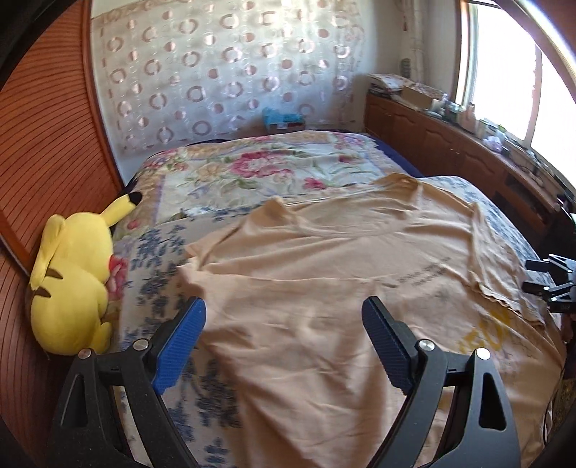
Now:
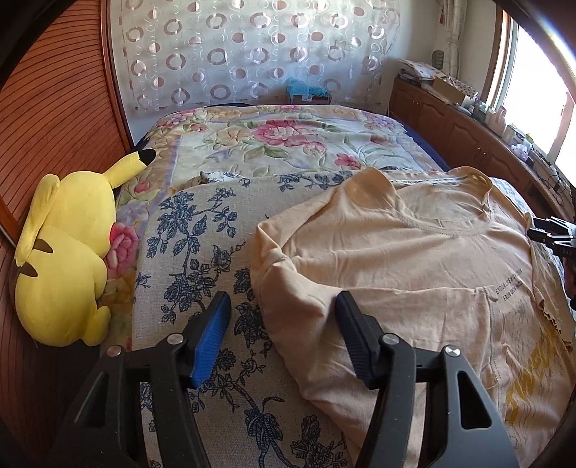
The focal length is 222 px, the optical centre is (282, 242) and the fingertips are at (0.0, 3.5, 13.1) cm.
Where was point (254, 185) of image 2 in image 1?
[198, 221]
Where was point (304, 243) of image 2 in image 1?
[219, 255]
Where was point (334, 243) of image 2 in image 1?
[240, 253]
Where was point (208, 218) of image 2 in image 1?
[167, 245]
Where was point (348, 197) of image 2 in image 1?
[252, 221]
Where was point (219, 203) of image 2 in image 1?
[174, 234]
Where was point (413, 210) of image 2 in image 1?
[315, 222]
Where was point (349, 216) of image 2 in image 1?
[250, 235]
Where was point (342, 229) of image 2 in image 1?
[244, 244]
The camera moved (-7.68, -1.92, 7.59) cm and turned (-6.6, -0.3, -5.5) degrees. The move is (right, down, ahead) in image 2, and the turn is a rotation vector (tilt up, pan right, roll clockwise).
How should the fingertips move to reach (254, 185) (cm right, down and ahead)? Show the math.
In image 1: (198, 221)
Lens distortion: too large to triangulate
Depth by eye ≈ 18.2 cm
Right of the camera ≈ -2.4 cm
Down from the camera ≈ -4.8 cm
Offset = (right, down, depth) - fingertips = (-2.4, -4.8, 18.2) - (0.0, 3.5, 13.1) = (-2.4, -8.3, 5.1) cm
Is that point where the fingertips would close? no
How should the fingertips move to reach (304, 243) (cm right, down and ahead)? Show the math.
In image 1: (219, 255)
Lens distortion: small
Corrected for the turn = (219, 255) rotated by (6.6, 0.3, 5.5) degrees = (220, 223)
Disparity in x = 220 - 304 = -84 px
Pixels from centre = 220 - 282 = -62 px
Depth = (focal length × move right - pixels from centre × move ahead) / disparity = (222 × (-7.68) - (-62) × 7.59) / (-84) = (-1704.96 - (-470.58)) / (-84) = -1234.38 / (-84) = 14.7 cm
Right of the camera = (x - centre x) × depth / focal length = (304 - 282) × 14.7 / 222 = 1.5 cm
Down from the camera = (y - centre y) × depth / focal length = (243 - 242) × 14.7 / 222 = 0.1 cm
Offset = (right, down, depth) - fingertips = (1.5, 0.1, 14.7) - (0.0, 3.5, 13.1) = (1.5, -3.4, 1.6) cm
Is that point where the fingertips would close? no
